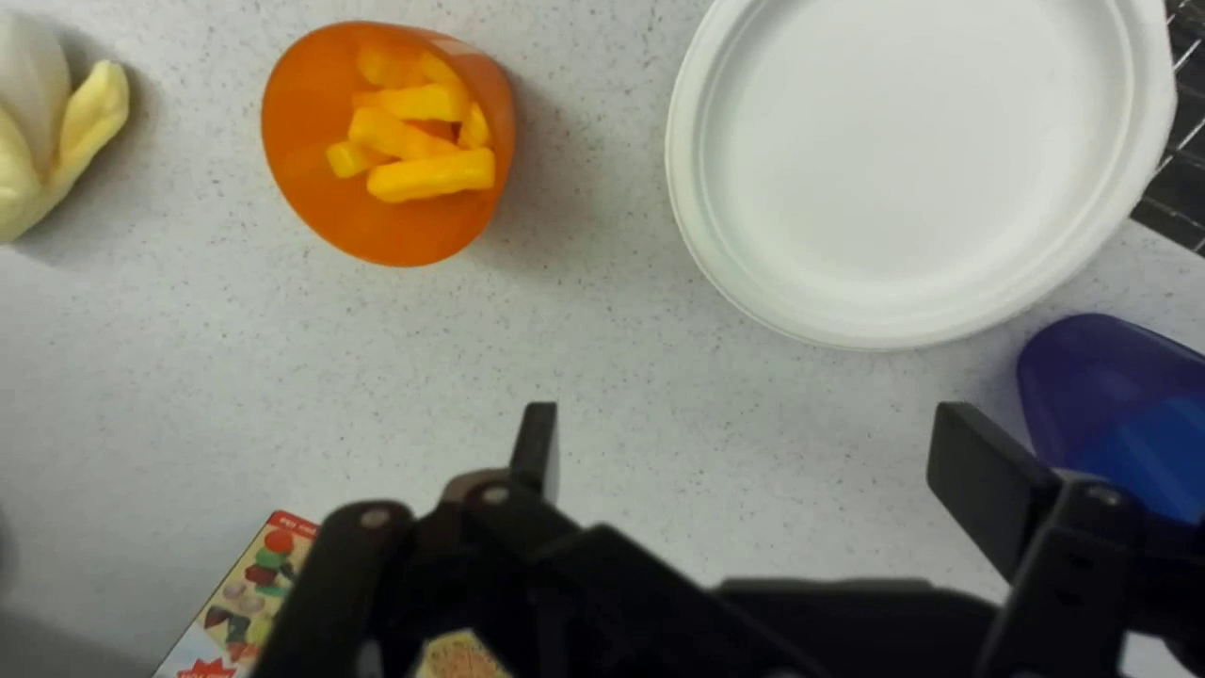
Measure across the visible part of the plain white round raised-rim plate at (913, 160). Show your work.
Real size ~ 18.5 cm
Edge pixels: (666, 175), (1154, 175)
Size in pixels = 1154 - 666 = 488 px
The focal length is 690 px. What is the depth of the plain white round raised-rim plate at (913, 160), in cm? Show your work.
Distance from the camera = focal length * real size / size in pixels = 690 * 18.5 / 488 = 26.2 cm
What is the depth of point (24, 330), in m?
0.373
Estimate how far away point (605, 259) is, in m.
0.314
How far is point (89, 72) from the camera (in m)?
0.298
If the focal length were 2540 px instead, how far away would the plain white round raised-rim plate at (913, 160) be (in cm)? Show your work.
Distance from the camera = focal length * real size / size in pixels = 2540 * 18.5 / 488 = 96.3 cm
